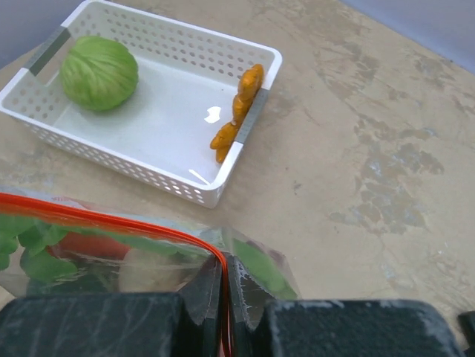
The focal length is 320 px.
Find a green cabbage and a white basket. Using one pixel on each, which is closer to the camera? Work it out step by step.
Green cabbage: at (99, 67), depth ~ 39.7 cm
White basket: at (147, 139), depth ~ 44.5 cm
Depths: 39.7 < 44.5
Closer to the camera: green cabbage
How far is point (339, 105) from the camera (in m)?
0.47
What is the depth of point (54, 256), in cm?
15.3
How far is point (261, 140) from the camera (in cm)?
44.6
